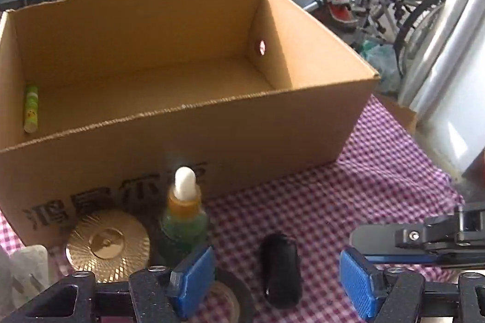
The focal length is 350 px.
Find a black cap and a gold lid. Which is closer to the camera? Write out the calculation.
Black cap: pixel (280, 271), depth ~ 22.5 cm
Gold lid: pixel (108, 240), depth ~ 18.6 cm
Comparison: 18.6 < 22.5
Closer to the camera: gold lid
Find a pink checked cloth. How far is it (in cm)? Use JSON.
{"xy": [369, 191], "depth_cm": 32.3}
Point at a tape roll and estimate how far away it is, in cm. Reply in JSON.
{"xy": [217, 309], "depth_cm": 20.8}
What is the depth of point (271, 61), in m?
0.384
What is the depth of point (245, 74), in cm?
39.9
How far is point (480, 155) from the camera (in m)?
1.040
